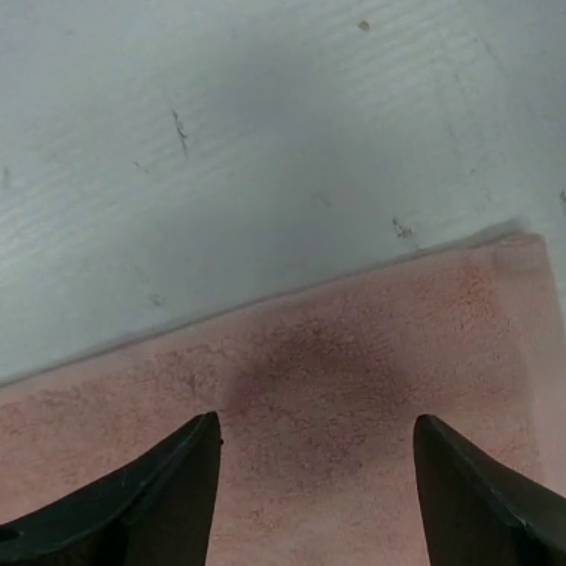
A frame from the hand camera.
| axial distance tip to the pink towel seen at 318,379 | 2.0 centimetres |
